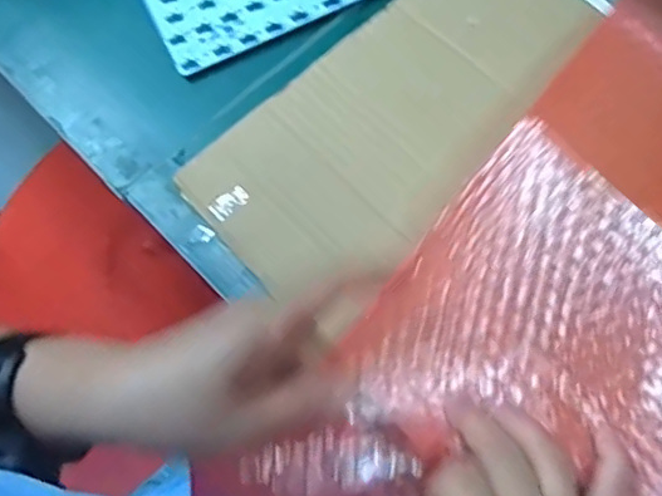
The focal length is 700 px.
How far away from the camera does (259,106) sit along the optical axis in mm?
464

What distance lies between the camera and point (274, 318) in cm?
35.0

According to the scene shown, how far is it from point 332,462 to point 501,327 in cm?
11.1

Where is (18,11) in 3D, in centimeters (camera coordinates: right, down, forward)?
(-21.8, -16.7, 52.5)

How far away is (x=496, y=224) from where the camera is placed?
1.180ft

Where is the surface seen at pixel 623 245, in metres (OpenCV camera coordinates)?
(0.152, -0.001, 0.348)

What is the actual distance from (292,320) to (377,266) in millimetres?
51

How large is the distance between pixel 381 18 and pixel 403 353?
23.9 cm

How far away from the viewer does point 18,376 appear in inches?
14.04

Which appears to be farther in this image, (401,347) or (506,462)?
(401,347)

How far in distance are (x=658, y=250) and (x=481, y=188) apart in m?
0.098

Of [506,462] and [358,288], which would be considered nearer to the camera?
[506,462]

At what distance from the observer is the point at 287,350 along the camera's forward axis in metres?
0.351

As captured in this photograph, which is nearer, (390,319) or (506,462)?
(506,462)

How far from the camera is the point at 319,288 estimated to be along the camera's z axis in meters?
0.357

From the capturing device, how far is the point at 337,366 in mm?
359

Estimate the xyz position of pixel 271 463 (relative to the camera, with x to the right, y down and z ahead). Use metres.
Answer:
(-0.028, 0.107, 0.358)

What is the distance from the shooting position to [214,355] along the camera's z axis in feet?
1.136

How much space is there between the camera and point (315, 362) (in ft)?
1.170

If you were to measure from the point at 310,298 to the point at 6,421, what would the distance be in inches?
5.97

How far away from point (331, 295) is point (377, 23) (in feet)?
0.702
